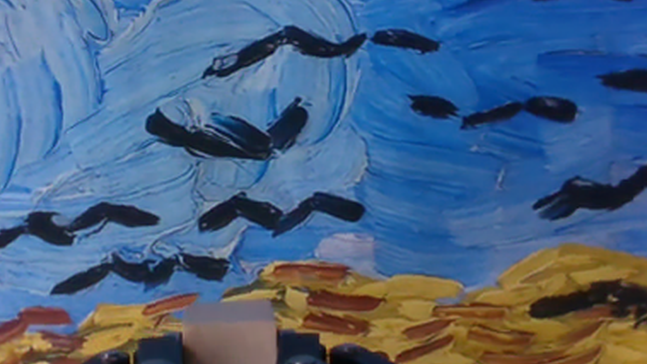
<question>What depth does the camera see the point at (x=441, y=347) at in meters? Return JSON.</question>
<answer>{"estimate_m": 0.361}</answer>
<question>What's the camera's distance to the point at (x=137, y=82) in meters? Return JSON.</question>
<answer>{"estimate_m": 0.329}</answer>
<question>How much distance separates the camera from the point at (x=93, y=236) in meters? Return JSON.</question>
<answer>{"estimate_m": 0.337}</answer>
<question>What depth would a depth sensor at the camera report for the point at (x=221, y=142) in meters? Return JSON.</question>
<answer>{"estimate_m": 0.337}</answer>
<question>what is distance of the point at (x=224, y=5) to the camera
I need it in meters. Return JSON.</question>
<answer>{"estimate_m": 0.327}</answer>
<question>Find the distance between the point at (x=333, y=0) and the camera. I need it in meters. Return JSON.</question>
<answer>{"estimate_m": 0.332}</answer>
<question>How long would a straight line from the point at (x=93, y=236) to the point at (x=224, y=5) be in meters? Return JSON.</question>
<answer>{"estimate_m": 0.118}</answer>
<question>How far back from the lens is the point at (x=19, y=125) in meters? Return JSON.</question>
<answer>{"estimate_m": 0.326}</answer>
